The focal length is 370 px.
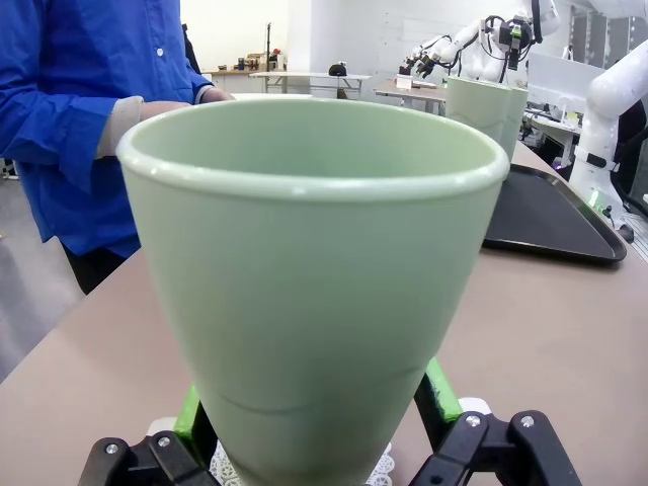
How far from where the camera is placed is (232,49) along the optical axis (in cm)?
432.0

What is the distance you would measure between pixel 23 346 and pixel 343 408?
1894 millimetres

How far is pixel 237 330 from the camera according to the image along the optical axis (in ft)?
0.207

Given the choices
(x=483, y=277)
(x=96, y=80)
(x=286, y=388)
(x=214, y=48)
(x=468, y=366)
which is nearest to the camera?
(x=286, y=388)

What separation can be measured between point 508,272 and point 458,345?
0.423 feet

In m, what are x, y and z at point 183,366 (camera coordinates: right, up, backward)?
(-0.086, -0.074, -0.214)

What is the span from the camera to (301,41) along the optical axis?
365.3 cm

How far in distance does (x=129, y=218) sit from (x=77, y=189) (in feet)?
0.301

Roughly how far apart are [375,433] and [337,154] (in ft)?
0.278

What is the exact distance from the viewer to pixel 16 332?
1352 millimetres

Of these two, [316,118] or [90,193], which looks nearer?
[316,118]

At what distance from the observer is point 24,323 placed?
1413mm

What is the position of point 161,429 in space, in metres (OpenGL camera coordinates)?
(-0.048, -0.055, -0.096)

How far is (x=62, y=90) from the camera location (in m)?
0.399

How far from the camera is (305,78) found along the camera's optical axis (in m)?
3.774

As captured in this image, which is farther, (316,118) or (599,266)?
(599,266)

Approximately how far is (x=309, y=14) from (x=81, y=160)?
398.2cm

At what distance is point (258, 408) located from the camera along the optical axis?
0.254ft

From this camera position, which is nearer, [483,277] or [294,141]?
[294,141]

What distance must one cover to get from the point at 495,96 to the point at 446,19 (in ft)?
15.398

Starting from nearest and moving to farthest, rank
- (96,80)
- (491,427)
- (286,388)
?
(286,388), (491,427), (96,80)

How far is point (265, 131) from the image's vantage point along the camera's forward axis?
11.0 centimetres

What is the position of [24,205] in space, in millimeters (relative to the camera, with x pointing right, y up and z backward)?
(-2804, 426, -2677)
